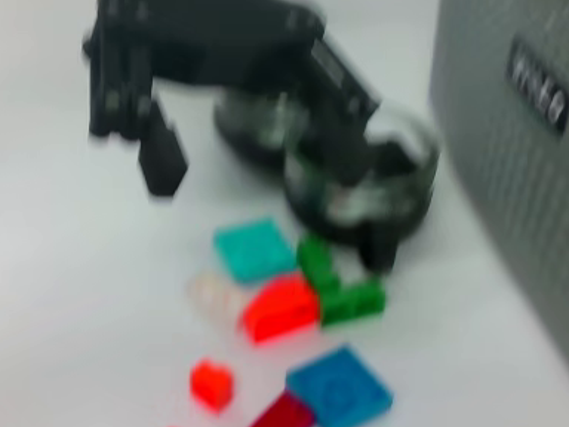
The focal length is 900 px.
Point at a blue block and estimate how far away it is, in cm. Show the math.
Pixel: (337, 384)
Edge pixels: (313, 362), (364, 421)
Size in the image = sqrt((364 - 313)^2 + (421 - 362)^2) = 78 px
Real size: about 3.2 cm
Distance = focal length * real size / size in the image = 900 * 3.2 / 78 = 36.9 cm
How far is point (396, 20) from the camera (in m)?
0.640
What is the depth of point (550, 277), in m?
0.384
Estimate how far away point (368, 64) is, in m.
0.589
